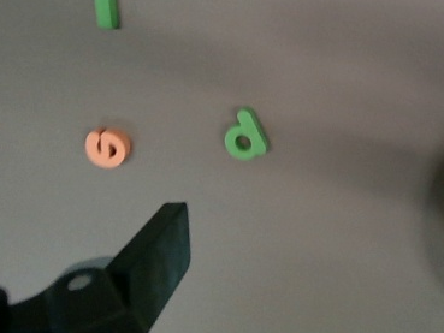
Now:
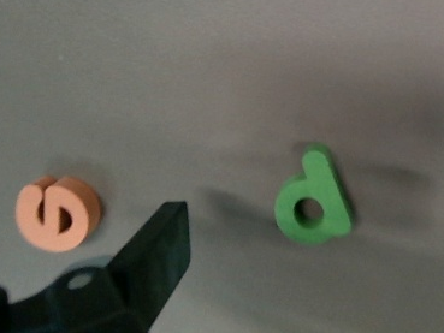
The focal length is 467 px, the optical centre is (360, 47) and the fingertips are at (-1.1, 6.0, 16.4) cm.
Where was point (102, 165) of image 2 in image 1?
[130, 120]
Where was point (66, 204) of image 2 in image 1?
[113, 142]
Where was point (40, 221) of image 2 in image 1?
[99, 151]
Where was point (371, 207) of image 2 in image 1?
[277, 138]
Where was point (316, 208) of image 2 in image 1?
[247, 140]
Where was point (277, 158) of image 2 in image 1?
[223, 114]
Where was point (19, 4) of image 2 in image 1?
[78, 37]
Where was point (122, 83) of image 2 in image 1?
[137, 77]
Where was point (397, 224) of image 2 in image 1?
[293, 147]
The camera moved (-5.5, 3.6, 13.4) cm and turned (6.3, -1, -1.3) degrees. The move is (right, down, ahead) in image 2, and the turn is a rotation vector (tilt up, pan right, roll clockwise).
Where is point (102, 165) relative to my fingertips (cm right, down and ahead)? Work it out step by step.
In image 1: (130, 120)
Lens distortion: small, but the point shifts too little to triangulate reliably
Depth ~ 16.5 cm
Right of the camera = (x - centre x) * depth / focal length = (102 - 360) * 16.5 / 467 = -9.1 cm
Down from the camera = (y - centre y) * depth / focal length = (165 - 47) * 16.5 / 467 = 4.2 cm
From the fingertips = (right, down, depth) - fingertips = (-9.1, 4.2, 16.5) - (-1.1, 6.0, 16.4) = (-8.0, -1.8, 0.1) cm
Is that point where the fingertips would close? no
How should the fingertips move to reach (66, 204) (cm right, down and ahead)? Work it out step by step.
In image 1: (113, 142)
Lens distortion: small
With the camera's turn undone = (113, 142) rotated by (-6.3, 1, 1.3) degrees = (114, 190)
Parallax in x = 114 - 66 = 48 px
Pixels from centre = 114 - 360 = -246 px
Depth = (focal length * move right - pixels from centre * move ahead) / parallax = (467 * (-5.5) - (-246) * 13.4) / 48 = (-2568.5 - (-3296.4)) / 48 = 727.9 / 48 = 15.2 cm
Right of the camera ~ -9.7 cm
Down from the camera ~ 5.2 cm
From the fingertips = (right, down, depth) - fingertips = (-9.7, 5.2, 15.2) - (-1.1, 6.0, 16.4) = (-8.6, -0.8, -1.2) cm
Is that point where the fingertips would close? no
